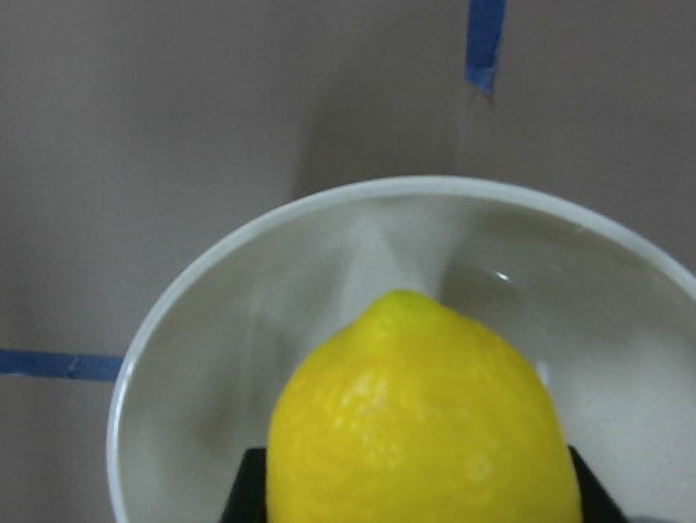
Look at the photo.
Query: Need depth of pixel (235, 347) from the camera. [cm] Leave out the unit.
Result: 19.4
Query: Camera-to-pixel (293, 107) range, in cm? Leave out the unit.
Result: 19.0
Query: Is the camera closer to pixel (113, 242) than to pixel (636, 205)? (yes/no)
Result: no
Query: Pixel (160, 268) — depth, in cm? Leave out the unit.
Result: 21.4
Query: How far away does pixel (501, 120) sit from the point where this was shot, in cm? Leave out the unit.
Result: 18.2
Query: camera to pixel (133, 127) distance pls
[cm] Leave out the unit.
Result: 19.9
